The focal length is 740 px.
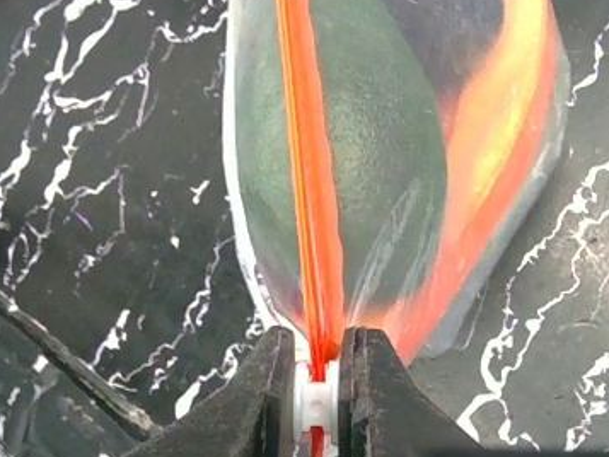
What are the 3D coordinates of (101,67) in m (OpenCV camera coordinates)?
(-0.131, -0.105, 0.498)

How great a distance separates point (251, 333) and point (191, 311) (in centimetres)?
4.1

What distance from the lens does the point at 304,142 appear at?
0.495 feet

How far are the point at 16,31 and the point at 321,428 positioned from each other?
475 mm

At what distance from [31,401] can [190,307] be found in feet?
0.415

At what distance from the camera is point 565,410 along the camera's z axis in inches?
14.68

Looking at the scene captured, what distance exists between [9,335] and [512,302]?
323 mm

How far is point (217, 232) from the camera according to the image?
0.454 metres

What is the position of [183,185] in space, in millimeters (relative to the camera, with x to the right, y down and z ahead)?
(-74, -26, 466)

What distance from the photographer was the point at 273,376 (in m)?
0.115

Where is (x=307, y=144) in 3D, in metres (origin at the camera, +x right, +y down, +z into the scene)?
(0.001, -0.017, 0.151)

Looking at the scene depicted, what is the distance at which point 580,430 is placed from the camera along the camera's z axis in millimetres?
369

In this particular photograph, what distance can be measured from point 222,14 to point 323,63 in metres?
0.328

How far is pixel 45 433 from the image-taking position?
1.562 ft

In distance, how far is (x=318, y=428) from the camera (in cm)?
12.8

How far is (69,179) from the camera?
0.495m

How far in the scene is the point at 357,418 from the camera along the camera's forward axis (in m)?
0.096

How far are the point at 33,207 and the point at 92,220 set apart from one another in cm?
4.7
